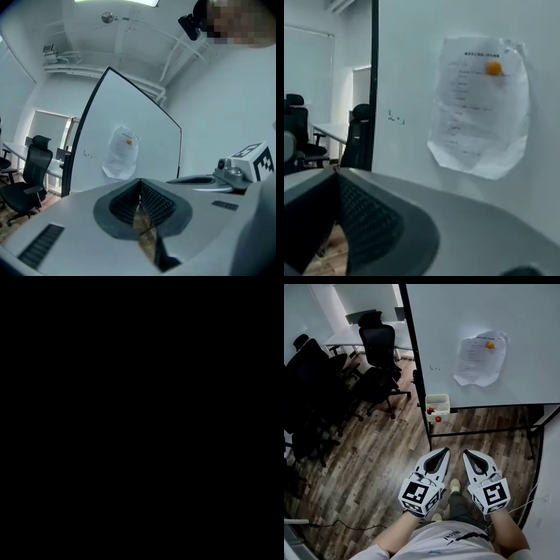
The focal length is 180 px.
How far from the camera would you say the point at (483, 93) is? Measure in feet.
1.3 ft
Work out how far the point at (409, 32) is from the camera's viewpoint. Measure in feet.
1.3 ft
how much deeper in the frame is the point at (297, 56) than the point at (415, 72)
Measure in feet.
5.3 ft
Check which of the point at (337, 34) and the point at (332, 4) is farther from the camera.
the point at (337, 34)
